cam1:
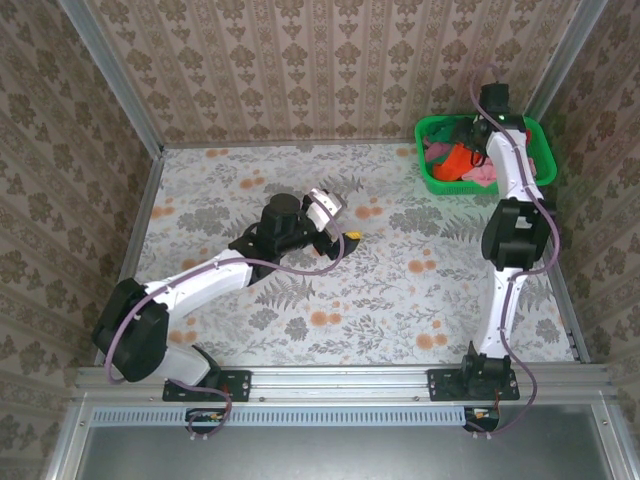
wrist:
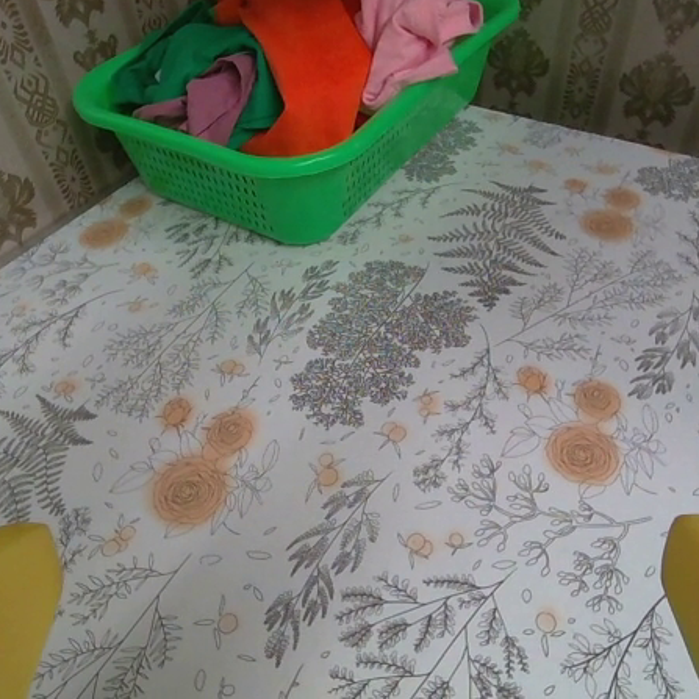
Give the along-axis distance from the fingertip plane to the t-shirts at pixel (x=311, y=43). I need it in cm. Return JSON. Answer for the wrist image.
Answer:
{"result_cm": 40.7}
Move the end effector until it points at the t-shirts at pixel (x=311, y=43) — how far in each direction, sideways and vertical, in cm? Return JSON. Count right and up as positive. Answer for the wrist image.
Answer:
{"right_cm": -2.9, "up_cm": 6.4}
